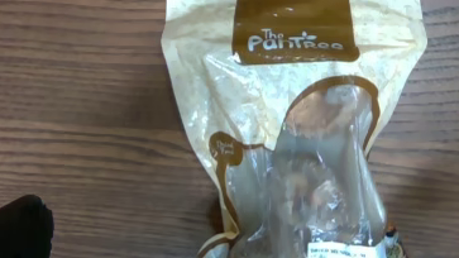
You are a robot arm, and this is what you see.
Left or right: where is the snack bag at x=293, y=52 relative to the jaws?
Right

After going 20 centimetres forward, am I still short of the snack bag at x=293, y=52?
Nope

